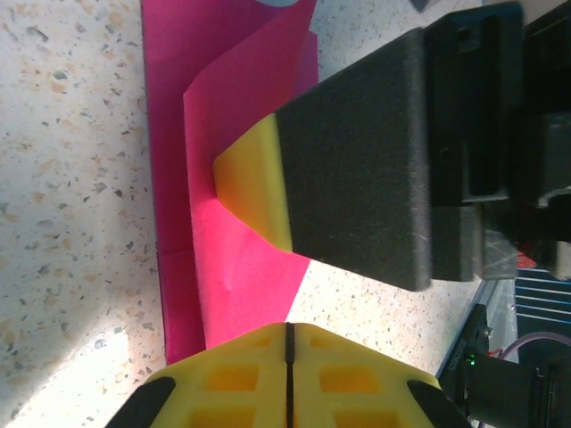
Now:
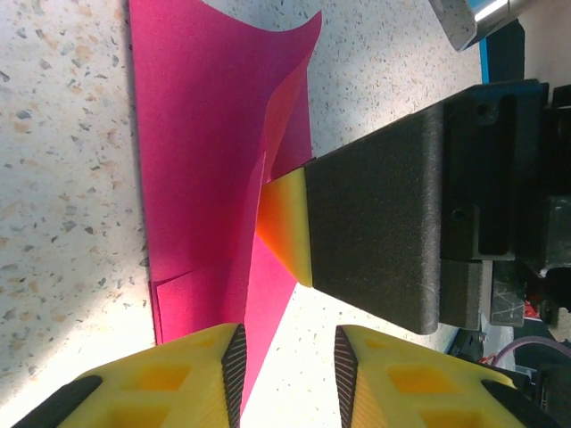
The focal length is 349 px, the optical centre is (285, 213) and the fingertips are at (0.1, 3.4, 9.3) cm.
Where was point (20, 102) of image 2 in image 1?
[57, 63]
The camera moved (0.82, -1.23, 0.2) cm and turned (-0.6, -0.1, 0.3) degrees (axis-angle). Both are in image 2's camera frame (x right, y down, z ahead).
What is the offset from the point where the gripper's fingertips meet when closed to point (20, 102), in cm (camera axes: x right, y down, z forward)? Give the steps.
In image 1: (57, 63)
Lens distortion: small
With the camera's turn undone = (57, 63) rotated by (0.6, 0.1, -0.3) degrees = (56, 60)
Parallax in y = 60 − 102 = -42 px
Pixels from centre = 60 − 213 = -153 px
Depth = (focal length × move down − pixels from centre × move ahead) ÷ parallax = (349 × (-1.23) − (-153) × 0.2) ÷ (-42) = (-429.27 − (-30.6)) ÷ (-42) = -398.67 ÷ (-42) = 9.5 cm
Right of the camera = (x − centre x) × depth ÷ focal length = (20 − 285) × 9.5 ÷ 349 = -7.2 cm
Down from the camera = (y − centre y) × depth ÷ focal length = (102 − 213) × 9.5 ÷ 349 = -3.0 cm
From the fingertips = (right, down, depth) − fingertips = (-7.2, -3.0, 9.5) − (0.1, 3.4, 9.3) = (-7.3, -6.4, 0.2) cm
Between the fingers? no
